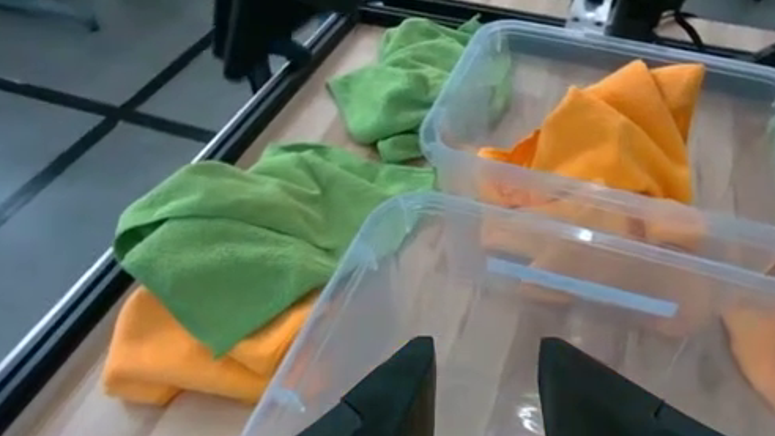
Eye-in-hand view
Tell me whether the bright green microfiber towel @ (233,238) needs to go down or up in the image to reach the orange towel @ (161,364). down
Quick one: is the orange towel @ (161,364) right or left of the gripper in the frame? left
If a person nudged the bright green microfiber towel @ (233,238) into line with the gripper, toward which side of the image would they nudge it? right
